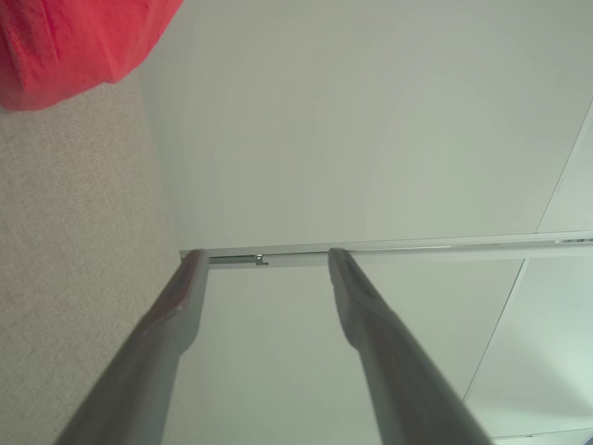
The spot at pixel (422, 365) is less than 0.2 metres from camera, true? yes
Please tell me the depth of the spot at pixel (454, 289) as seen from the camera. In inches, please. It's roughly 36.1 inches from the lens.
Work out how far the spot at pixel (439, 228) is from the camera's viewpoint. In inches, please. Roughly 33.2 inches.
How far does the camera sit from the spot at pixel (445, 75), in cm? Roughly 66.4 centimetres.
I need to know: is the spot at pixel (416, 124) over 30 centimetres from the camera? yes
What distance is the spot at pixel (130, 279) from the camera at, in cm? Estimated at 27.3 centimetres.
